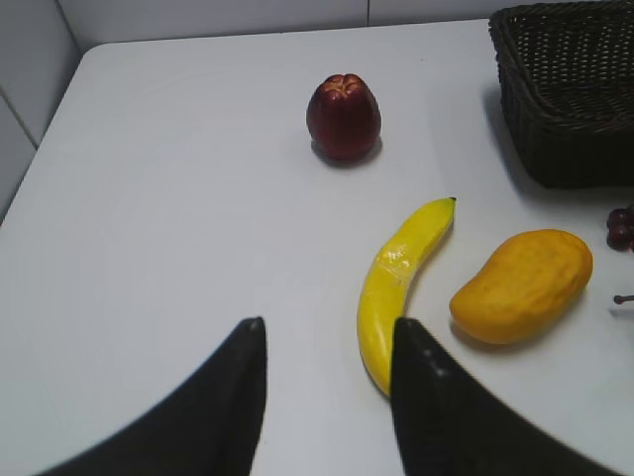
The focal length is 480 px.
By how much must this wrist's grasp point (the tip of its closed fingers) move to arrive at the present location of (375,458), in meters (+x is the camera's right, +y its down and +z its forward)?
(0.035, 0.122, 0.203)

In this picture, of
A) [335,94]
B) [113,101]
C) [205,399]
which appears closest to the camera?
[205,399]

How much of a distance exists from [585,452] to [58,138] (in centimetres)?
54.6

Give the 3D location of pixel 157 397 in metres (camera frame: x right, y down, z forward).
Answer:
(-0.115, 0.122, 0.346)

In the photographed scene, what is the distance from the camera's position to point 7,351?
362 mm

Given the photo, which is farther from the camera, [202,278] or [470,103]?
[470,103]

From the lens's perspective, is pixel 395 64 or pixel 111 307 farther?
pixel 395 64

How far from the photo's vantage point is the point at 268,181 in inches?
19.13

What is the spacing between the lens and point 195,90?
57.9cm

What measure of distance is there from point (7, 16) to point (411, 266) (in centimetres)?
46.3

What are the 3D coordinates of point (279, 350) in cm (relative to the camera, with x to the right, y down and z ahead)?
(-3.1, 9.6, 37.0)

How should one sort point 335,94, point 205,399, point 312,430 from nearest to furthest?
point 205,399 < point 312,430 < point 335,94

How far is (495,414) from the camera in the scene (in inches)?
3.07

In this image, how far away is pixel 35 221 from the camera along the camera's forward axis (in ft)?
1.458

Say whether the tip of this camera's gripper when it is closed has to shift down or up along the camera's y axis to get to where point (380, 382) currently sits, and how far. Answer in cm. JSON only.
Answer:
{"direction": "down", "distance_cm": 7.5}

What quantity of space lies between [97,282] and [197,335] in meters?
0.101

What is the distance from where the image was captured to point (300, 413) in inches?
13.44

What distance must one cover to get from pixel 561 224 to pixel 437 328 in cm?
16.4

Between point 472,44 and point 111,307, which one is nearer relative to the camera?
point 111,307

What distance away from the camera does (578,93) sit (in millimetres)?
525

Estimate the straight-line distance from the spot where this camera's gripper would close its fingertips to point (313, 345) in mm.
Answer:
261

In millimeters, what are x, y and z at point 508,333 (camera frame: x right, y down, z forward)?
(133, 77, 344)

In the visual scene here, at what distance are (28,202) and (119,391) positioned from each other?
220mm

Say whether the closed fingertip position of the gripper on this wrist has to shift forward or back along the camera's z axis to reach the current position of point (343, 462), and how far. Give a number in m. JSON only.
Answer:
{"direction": "forward", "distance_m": 0.200}

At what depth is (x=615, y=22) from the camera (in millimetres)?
506

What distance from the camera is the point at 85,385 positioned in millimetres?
349

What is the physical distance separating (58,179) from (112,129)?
8.4 centimetres
